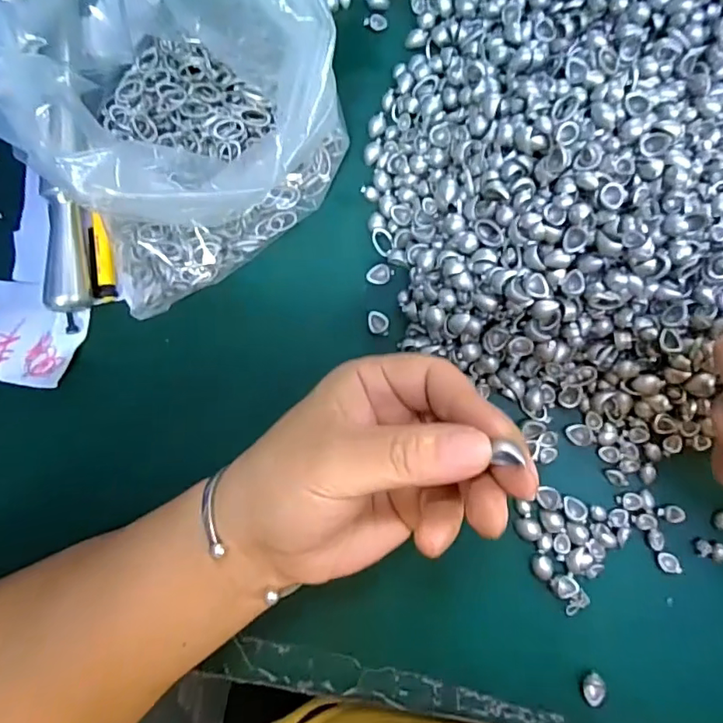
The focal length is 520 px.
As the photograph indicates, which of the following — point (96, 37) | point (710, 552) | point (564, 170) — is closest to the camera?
point (564, 170)

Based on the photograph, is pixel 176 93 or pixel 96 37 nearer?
pixel 176 93

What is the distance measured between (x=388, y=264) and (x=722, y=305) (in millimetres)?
159

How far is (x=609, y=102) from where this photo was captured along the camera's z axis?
8.56 inches

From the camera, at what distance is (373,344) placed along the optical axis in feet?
0.886

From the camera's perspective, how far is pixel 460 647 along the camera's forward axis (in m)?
0.266

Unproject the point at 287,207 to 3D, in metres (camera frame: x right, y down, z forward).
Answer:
(-0.038, -0.081, 0.269)

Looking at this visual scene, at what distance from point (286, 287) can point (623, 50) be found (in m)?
0.202

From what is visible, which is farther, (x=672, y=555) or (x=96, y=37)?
(x=96, y=37)

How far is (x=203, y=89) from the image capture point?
10.19 inches

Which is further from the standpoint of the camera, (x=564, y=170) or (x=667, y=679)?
(x=667, y=679)

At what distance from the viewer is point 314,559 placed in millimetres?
208

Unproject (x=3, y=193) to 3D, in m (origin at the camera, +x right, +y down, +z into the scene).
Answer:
(-0.196, -0.094, 0.294)

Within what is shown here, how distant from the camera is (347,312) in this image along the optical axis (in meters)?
0.274

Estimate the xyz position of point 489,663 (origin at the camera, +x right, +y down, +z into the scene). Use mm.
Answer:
(62, 143, 264)

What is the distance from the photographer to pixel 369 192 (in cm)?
27.0

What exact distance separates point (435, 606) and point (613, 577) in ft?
0.282

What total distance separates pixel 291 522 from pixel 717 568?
205 millimetres

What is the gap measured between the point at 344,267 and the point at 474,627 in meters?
0.188

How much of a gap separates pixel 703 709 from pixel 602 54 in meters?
0.312

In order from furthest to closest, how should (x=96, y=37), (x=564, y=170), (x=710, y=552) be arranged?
(x=96, y=37)
(x=710, y=552)
(x=564, y=170)

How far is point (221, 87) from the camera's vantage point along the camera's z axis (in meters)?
0.258

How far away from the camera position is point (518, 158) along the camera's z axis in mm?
225
